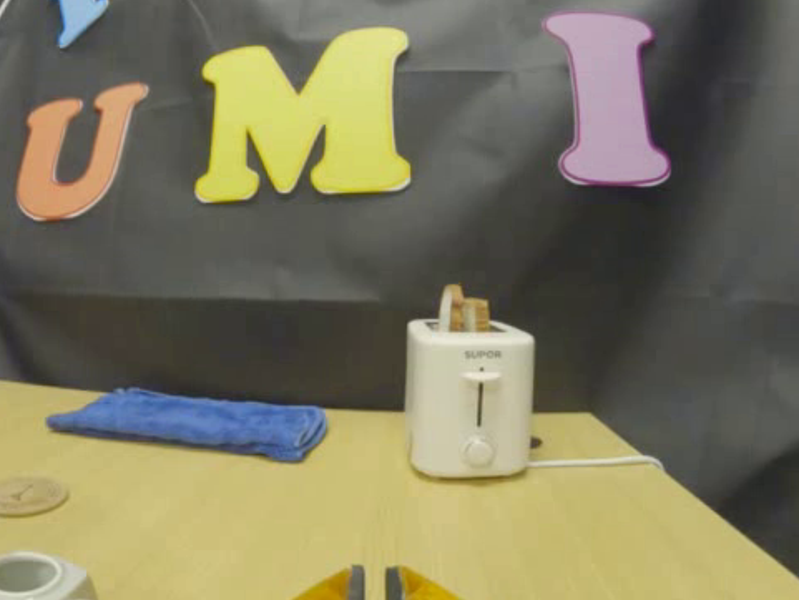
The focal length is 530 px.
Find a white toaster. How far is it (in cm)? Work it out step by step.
Position in the image: (470, 368)
Opposite edges: (405, 397), (531, 402)
Size in the image = sqrt((531 - 405)^2 + (402 - 397)^2) = 126 px
Real size: about 12.8 cm
Depth = focal length * real size / size in the image = 530 * 12.8 / 126 = 53.8 cm
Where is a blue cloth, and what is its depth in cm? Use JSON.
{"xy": [226, 426], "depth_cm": 62.1}
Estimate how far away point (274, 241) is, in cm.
78.0
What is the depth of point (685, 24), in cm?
55.4
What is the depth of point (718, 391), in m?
0.629
